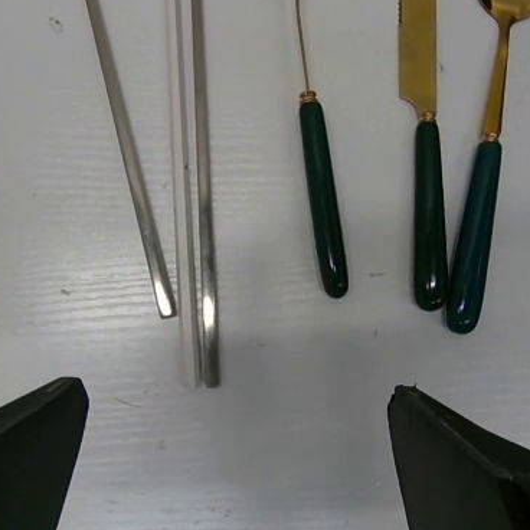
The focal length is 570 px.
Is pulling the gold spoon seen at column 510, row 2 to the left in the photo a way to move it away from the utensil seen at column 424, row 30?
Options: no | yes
no
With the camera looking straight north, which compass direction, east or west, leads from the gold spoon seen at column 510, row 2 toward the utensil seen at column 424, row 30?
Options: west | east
west
